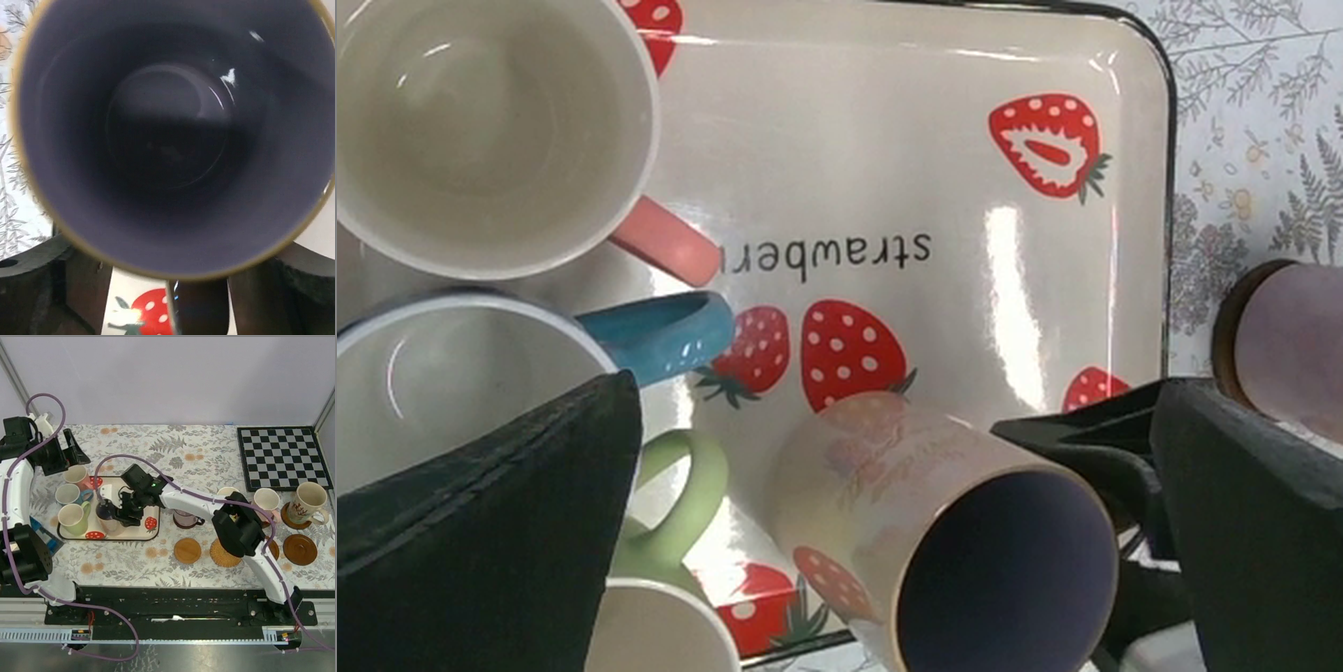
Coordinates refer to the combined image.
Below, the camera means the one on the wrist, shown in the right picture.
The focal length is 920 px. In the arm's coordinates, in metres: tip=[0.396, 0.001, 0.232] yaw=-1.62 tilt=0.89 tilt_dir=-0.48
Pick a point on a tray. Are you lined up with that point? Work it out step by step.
Tray: at (940, 133)
Spot straight below the gripper: (697, 321)
Error right in the image ~ 0.126 m
Error up in the image ~ 0.064 m
Image right, in the arm's axes = (cos(yaw), sin(yaw)) = (cos(-1.62), sin(-1.62)) = (-0.049, -0.999)
Image up, in the arm's axes = (-sin(yaw), cos(yaw)) = (0.999, -0.049)
Move = error right * image right + error up * image up = 0.126 * (-0.049, -0.999) + 0.064 * (0.999, -0.049) = (0.058, -0.129) m
New position = tip + move = (0.396, 0.001) + (0.058, -0.129) = (0.454, -0.128) m
Length of the move = sqrt(0.058**2 + (-0.129)**2) = 0.141 m
Lined up (within 0.02 m)? 0.141 >= 0.02, so no
